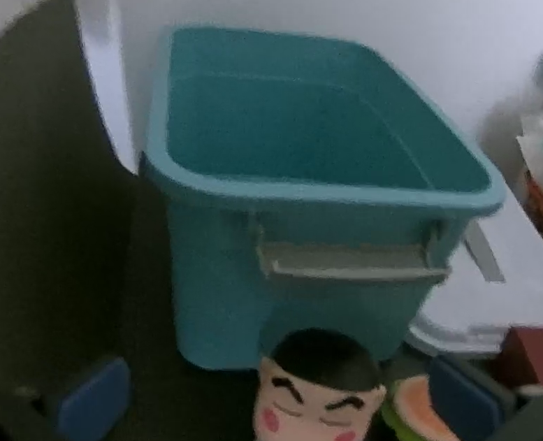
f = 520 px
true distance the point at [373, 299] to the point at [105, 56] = 0.399 metres
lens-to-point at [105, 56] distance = 0.515 metres
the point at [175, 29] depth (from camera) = 0.399 metres
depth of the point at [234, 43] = 0.422 metres
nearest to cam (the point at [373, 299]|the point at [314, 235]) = The point at [314, 235]
